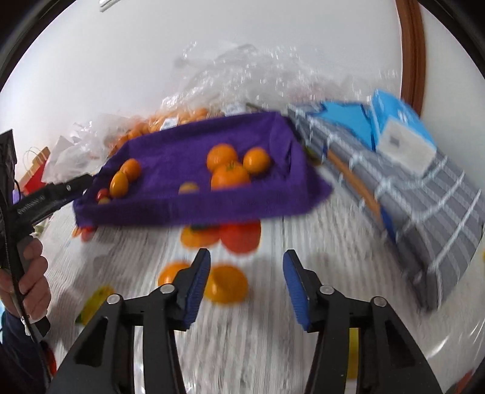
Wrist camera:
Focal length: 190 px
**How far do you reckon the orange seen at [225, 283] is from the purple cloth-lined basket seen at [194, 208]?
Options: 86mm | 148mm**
86mm

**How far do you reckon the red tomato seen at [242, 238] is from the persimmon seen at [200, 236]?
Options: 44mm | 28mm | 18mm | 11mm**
44mm

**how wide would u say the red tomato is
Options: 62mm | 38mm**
38mm

